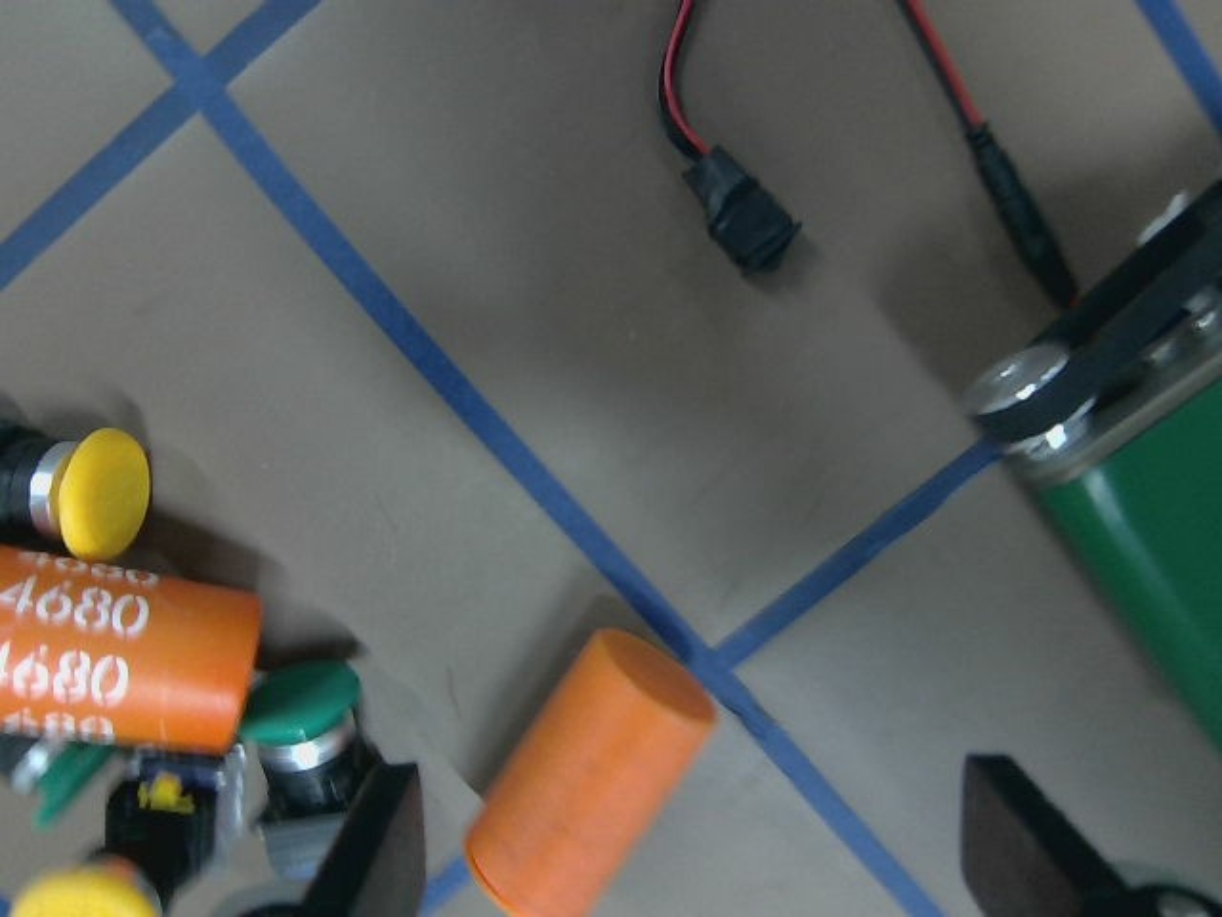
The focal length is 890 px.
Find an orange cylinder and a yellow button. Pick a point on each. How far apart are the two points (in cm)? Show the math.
Orange cylinder: at (613, 744), depth ≈ 25.8 cm
Yellow button: at (104, 491), depth ≈ 25.3 cm
Offset in the image plane ≈ 16.4 cm
Depth offset = 25.8 - 25.3 = 0.5 cm
Straight-line distance = sqrt(offset in the image plane^2 + depth offset^2) = sqrt(16.4^2 + 0.5^2) = 16.4 cm
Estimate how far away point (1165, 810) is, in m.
0.310
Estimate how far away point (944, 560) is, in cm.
29.3
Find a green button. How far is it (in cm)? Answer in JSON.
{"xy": [308, 698], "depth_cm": 26.7}
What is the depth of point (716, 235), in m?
0.263
